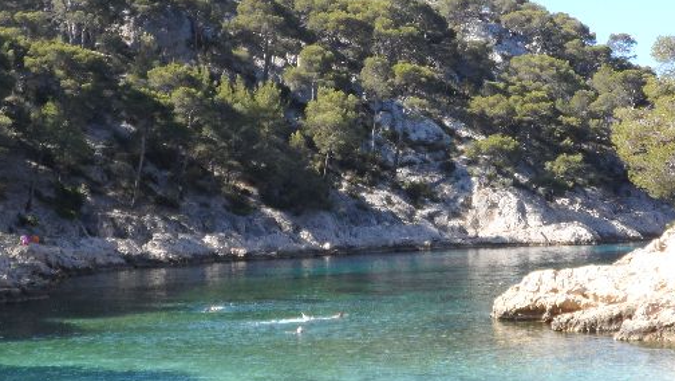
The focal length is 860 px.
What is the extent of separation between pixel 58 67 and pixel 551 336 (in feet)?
167

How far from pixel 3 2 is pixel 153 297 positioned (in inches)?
1842

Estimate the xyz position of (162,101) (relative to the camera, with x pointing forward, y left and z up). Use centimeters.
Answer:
(6779, 1357, 692)

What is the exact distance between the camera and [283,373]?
21.5 m

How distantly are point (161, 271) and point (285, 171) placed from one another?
19890 millimetres

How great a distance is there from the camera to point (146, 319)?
32710mm

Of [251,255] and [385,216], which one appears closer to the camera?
[251,255]

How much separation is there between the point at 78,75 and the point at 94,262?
18.2m

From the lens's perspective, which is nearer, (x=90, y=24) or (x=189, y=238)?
(x=189, y=238)

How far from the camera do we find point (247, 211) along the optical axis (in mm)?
69133

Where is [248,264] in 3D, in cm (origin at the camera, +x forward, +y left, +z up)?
(5935, 610, -511)

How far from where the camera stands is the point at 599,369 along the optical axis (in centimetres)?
2052

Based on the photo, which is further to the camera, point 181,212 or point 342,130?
point 342,130

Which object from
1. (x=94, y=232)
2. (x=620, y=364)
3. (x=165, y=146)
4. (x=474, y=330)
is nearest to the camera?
(x=620, y=364)

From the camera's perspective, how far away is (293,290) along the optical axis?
140ft

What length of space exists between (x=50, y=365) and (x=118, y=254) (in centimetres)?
3518

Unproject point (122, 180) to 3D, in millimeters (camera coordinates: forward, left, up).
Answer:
(66075, 16256, 749)

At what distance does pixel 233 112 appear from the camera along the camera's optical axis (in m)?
71.2

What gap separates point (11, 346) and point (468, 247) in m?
53.8

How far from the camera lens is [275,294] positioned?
135ft

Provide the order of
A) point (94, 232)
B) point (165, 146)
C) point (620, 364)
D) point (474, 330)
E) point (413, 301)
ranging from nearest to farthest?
point (620, 364) < point (474, 330) < point (413, 301) < point (94, 232) < point (165, 146)

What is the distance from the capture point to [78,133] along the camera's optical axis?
2429 inches

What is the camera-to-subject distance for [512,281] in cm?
4460
